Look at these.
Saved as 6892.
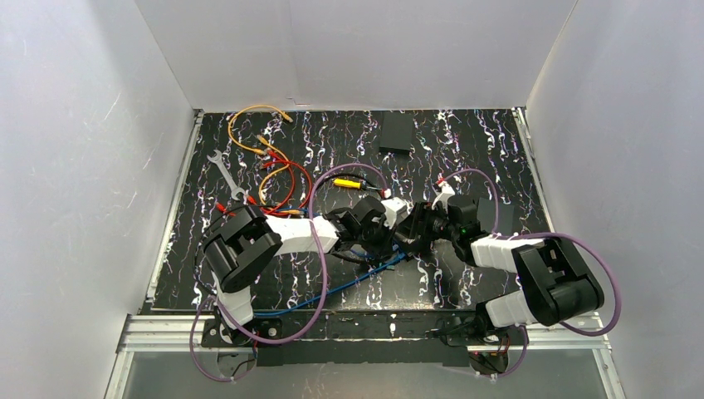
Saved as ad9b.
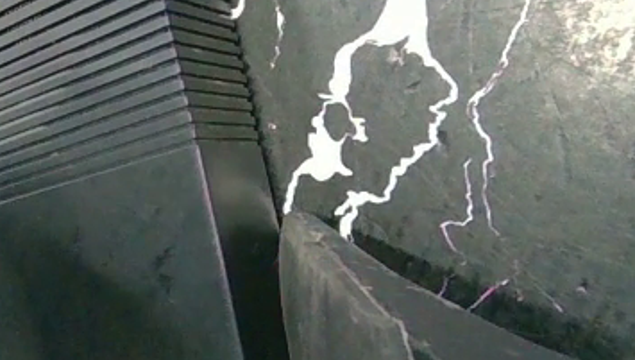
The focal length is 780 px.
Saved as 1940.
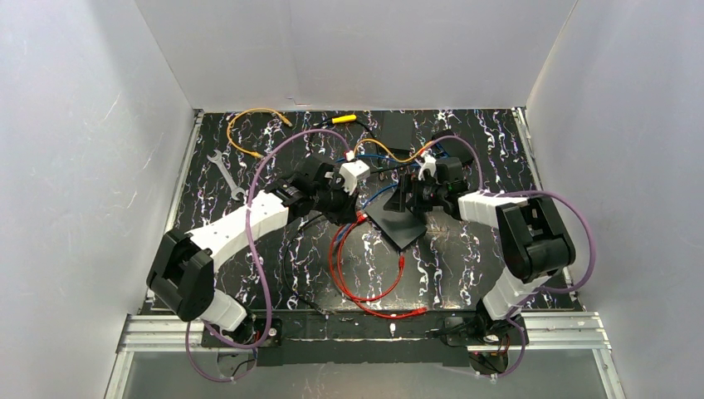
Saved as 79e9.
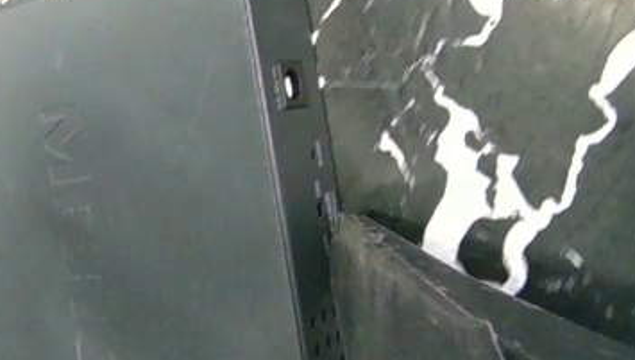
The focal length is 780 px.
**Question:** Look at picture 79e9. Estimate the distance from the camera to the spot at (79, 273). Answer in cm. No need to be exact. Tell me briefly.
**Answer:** Close to 16 cm.

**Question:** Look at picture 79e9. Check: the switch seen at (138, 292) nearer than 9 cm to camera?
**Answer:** no

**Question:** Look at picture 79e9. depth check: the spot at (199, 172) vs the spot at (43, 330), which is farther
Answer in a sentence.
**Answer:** The spot at (43, 330) is further away.

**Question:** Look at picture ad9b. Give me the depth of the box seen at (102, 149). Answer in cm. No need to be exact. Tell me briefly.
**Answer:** Roughly 15 cm.

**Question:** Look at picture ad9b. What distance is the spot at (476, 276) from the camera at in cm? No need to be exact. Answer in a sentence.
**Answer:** I'd estimate 14 cm.

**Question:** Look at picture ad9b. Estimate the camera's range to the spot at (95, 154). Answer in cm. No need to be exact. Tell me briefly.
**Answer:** Roughly 15 cm from the viewpoint.

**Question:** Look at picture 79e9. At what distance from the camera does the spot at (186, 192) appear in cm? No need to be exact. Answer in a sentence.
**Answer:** It's about 15 cm away.

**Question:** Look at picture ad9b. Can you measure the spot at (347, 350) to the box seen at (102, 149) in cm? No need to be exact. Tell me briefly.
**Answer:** About 7 cm, straight-line.

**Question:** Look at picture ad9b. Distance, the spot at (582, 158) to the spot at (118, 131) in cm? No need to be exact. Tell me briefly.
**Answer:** Estimated: 8 cm.

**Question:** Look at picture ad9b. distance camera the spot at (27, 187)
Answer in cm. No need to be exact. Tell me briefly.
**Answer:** Looks like 15 cm.

